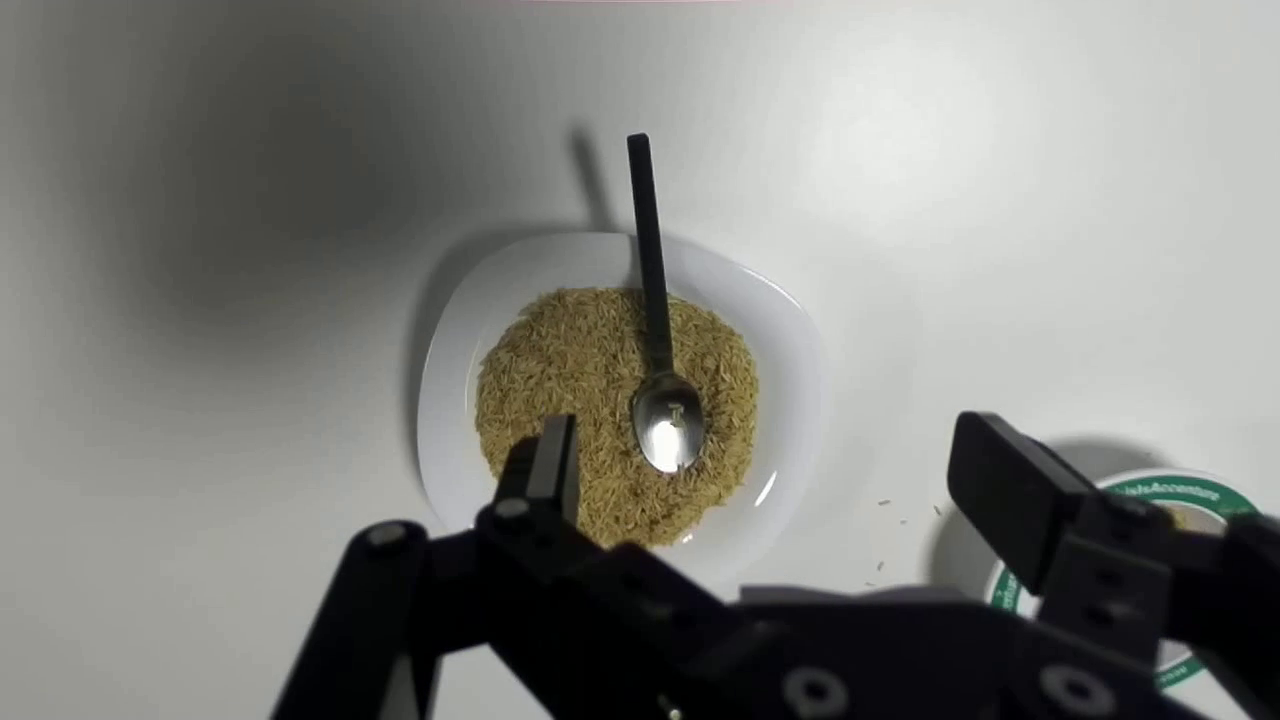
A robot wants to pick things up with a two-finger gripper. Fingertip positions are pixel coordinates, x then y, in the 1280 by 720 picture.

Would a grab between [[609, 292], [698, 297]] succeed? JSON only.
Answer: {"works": true}

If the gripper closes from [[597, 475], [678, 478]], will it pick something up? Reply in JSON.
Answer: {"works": false, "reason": "slips"}

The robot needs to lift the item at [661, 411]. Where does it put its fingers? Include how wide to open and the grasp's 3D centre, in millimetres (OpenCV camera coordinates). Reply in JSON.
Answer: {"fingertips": [[623, 314], [689, 311]], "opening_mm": 35, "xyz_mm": [14, -24, 356]}

